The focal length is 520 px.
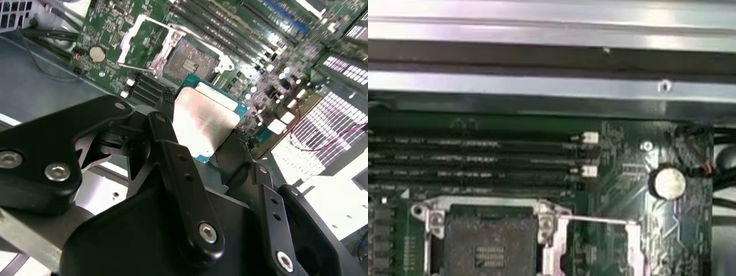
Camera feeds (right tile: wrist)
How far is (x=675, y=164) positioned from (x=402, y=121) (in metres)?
0.18

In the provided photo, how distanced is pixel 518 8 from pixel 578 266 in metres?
0.18

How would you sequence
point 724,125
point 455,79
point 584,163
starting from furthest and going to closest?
point 724,125, point 584,163, point 455,79

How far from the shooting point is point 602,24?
375 mm

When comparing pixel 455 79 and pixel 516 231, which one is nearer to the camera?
pixel 455 79

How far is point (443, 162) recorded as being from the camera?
1.076 ft

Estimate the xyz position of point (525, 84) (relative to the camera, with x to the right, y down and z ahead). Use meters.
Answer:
(-0.010, -0.019, 0.190)

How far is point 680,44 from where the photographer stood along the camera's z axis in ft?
1.25

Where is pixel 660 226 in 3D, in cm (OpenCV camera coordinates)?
(6.9, 5.8, 34.7)

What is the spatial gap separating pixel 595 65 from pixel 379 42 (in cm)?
7.8

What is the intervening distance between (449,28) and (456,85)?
0.18m

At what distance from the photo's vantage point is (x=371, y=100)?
0.29 meters

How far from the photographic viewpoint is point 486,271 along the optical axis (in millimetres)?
327

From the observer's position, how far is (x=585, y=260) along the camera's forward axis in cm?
33.9

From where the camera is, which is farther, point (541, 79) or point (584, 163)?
point (584, 163)

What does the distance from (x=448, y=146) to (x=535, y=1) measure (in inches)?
4.72

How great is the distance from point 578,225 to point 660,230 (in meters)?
0.05

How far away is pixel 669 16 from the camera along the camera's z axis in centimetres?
38.1

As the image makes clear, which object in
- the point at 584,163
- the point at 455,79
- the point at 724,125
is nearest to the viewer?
the point at 455,79

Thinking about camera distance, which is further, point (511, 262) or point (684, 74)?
point (511, 262)

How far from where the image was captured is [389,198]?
0.32 metres

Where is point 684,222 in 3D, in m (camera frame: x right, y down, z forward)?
(0.084, 0.055, 0.350)

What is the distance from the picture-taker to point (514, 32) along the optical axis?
36.5 cm
